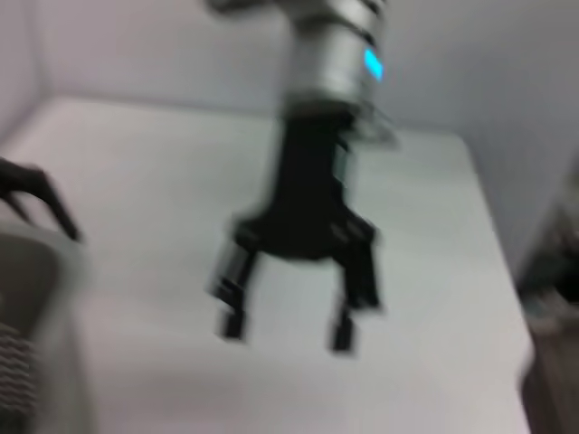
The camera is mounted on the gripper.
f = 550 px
Operator: What is the distance between the camera and the point at (123, 357)?
a. 43.7 centimetres
b. 24.3 centimetres
Robot: a. 43.7 centimetres
Operator: Please give distance of the point at (123, 357) from the point at (488, 102).
a. 35.9 centimetres
b. 56.6 centimetres
Robot: b. 56.6 centimetres
Operator: Report the depth value at the point at (423, 352).
a. 25.9 centimetres
b. 45.8 centimetres
Robot: b. 45.8 centimetres
Operator: What depth does the camera see the point at (516, 221) at?
a. 26.6 centimetres
b. 85.7 centimetres
c. 47.8 centimetres
Robot: b. 85.7 centimetres
Operator: Tell me how far into the scene the point at (76, 130) sits, measured from the camera.
a. 113.7 centimetres
b. 42.5 centimetres
c. 69.5 centimetres
d. 26.0 centimetres
Robot: c. 69.5 centimetres
